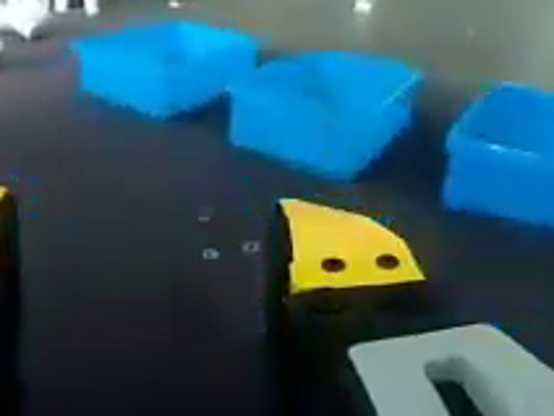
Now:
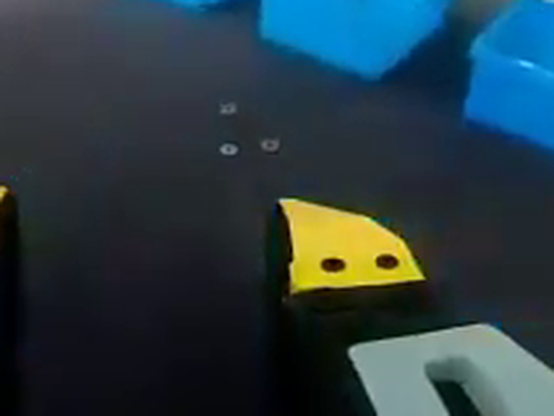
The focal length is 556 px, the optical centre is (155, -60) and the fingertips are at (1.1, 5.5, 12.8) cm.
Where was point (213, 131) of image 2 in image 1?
[192, 236]
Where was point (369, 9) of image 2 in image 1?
[339, 111]
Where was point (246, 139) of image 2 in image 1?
[227, 244]
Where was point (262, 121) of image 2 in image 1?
[240, 225]
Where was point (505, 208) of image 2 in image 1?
[493, 286]
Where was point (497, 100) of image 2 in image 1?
[475, 186]
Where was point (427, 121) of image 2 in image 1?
[405, 213]
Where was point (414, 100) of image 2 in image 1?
[390, 196]
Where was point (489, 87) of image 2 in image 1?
[466, 175]
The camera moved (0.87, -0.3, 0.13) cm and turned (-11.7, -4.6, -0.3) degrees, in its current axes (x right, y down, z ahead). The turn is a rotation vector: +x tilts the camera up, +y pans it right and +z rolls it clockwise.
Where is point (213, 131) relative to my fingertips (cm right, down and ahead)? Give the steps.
Same point in image 1: (192, 236)
Lens distortion: too large to triangulate
Depth ≈ 29.8 cm
Right of the camera ≈ 3.3 cm
Down from the camera ≈ 10.7 cm
Offset = (right, down, depth) - fingertips = (3.3, 10.7, 29.8) - (1.1, 5.5, 12.8) = (2.2, 5.2, 17.0) cm
Would the fingertips close on that exact spot? no
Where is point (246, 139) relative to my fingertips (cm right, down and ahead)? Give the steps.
Same point in image 1: (227, 244)
Lens distortion: too large to triangulate
Depth ≈ 29.0 cm
Right of the camera ≈ 5.1 cm
Down from the camera ≈ 11.0 cm
Offset = (right, down, depth) - fingertips = (5.1, 11.0, 29.0) - (1.1, 5.5, 12.8) = (4.0, 5.5, 16.2) cm
Would the fingertips close on that exact spot? no
